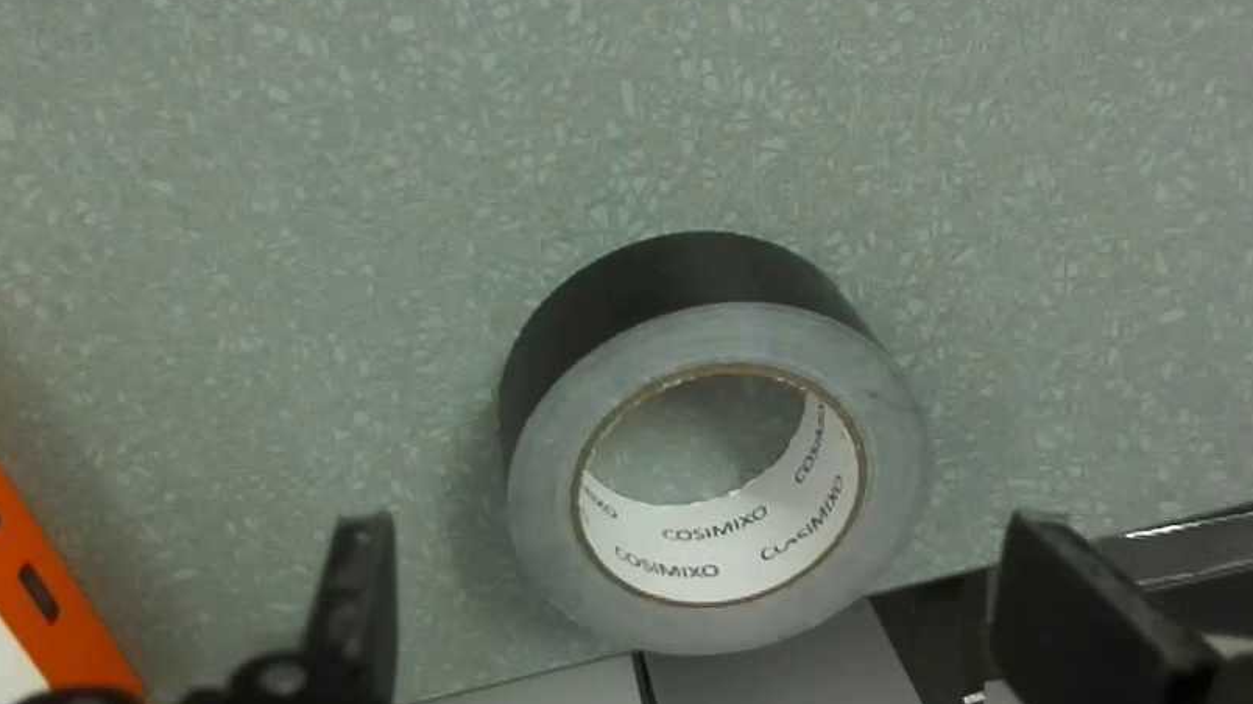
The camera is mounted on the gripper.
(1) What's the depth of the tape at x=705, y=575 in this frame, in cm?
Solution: About 34.9 centimetres.
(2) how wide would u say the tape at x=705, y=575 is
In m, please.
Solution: About 0.113 metres.
